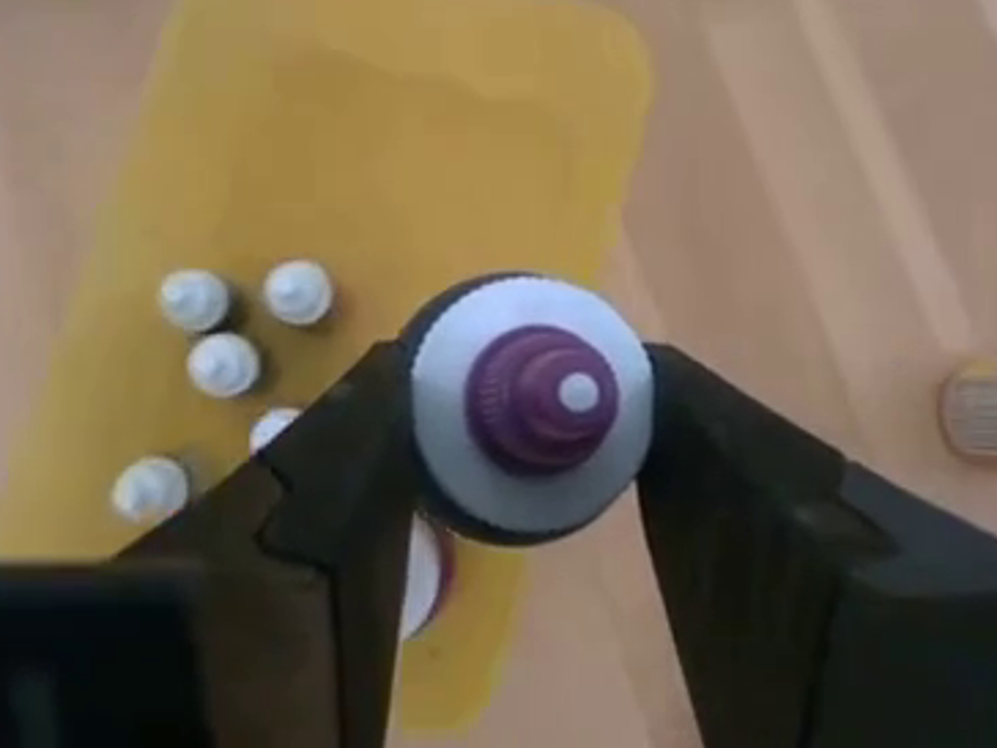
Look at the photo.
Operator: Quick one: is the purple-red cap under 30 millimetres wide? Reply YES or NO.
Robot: YES.
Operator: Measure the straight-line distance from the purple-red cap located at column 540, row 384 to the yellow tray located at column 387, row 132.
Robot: 214 millimetres.
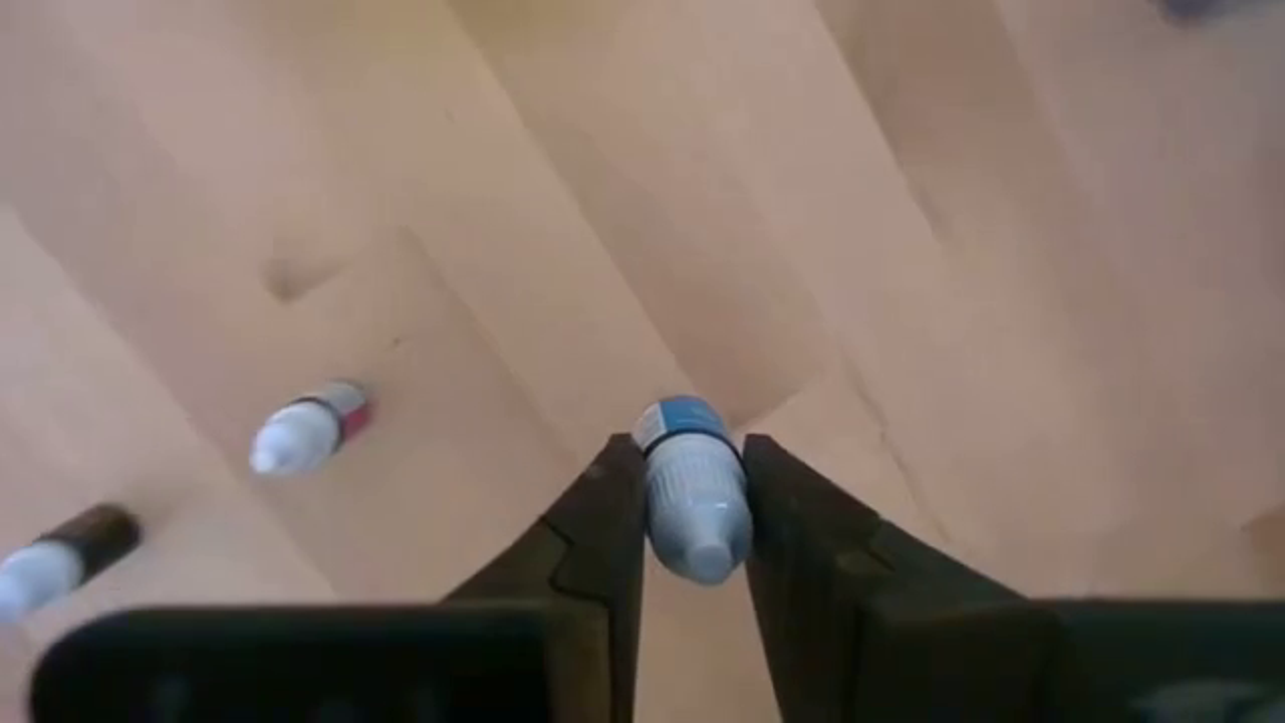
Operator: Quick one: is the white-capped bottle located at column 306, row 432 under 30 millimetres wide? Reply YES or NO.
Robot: YES.
